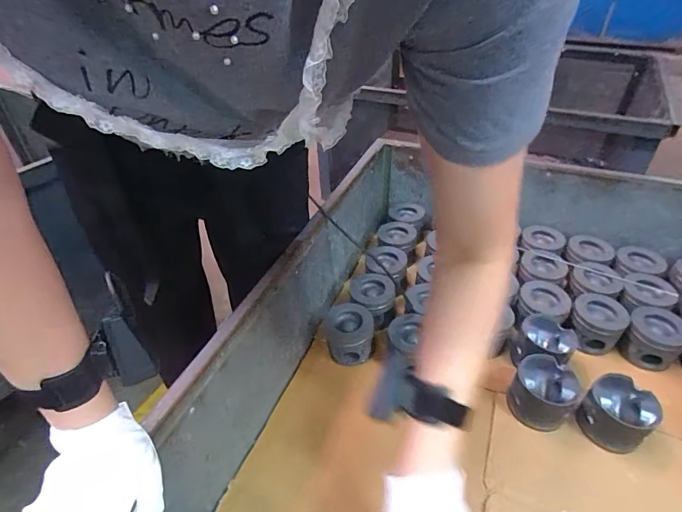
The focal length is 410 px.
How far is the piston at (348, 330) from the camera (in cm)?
75.0
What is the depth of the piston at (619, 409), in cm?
62.1
